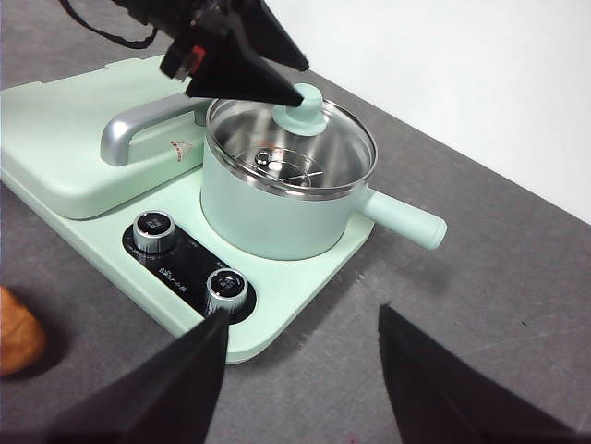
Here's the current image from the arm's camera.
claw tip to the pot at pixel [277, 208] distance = 222 millimetres
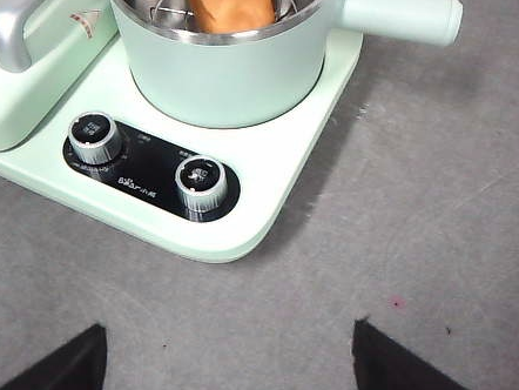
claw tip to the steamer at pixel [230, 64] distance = 241 millimetres
